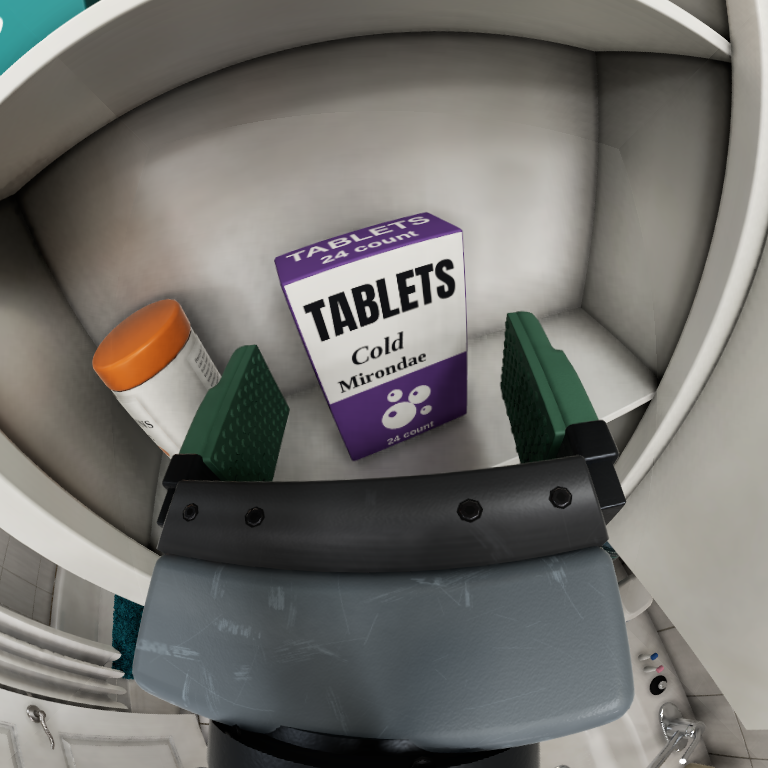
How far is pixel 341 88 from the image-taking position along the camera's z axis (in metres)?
0.11

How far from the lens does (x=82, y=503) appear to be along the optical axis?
0.361 feet

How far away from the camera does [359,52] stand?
0.10 m

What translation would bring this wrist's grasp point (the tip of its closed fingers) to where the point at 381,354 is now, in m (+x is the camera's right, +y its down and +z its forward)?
(-0.001, -0.005, 0.002)

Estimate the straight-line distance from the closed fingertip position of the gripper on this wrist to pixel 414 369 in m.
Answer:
0.02

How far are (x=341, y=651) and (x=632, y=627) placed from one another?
864 millimetres

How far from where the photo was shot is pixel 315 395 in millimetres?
210

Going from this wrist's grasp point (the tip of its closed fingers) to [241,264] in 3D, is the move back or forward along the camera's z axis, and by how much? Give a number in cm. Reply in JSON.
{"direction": "forward", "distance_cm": 2.2}

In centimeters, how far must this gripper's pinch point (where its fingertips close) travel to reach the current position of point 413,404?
3.5

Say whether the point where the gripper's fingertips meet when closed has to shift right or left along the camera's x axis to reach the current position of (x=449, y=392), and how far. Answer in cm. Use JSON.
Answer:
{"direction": "right", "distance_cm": 3.1}

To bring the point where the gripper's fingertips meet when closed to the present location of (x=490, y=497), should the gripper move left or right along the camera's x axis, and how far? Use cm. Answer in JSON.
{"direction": "right", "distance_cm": 2.0}

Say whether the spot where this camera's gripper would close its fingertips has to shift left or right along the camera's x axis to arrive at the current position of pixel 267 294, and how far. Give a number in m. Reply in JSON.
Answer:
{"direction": "left", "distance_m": 0.060}

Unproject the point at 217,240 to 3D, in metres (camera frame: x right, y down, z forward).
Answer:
(-0.078, -0.068, 0.141)

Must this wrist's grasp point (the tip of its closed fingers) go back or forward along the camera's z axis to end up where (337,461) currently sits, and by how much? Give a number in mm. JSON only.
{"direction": "forward", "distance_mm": 41}

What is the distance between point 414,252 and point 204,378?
105 millimetres

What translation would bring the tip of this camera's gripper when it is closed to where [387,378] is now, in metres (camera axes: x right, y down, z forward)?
(0.001, 0.005, 0.011)

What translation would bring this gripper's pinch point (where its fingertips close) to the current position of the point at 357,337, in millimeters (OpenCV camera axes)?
(-10, -10, -7)

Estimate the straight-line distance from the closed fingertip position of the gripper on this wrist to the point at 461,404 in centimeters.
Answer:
5.9

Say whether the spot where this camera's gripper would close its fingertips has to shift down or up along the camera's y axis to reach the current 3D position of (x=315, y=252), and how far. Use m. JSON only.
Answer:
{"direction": "up", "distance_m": 0.040}

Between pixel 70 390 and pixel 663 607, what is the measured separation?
0.50m
